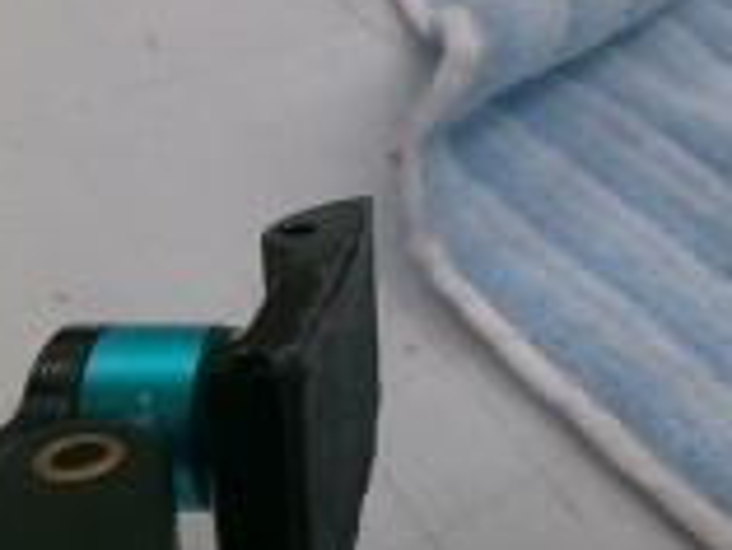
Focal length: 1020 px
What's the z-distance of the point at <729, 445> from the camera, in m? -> Estimated at 0.157 m.
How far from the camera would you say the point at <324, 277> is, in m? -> Approximately 0.085 m.
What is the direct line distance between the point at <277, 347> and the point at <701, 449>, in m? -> My estimate is 0.103 m.
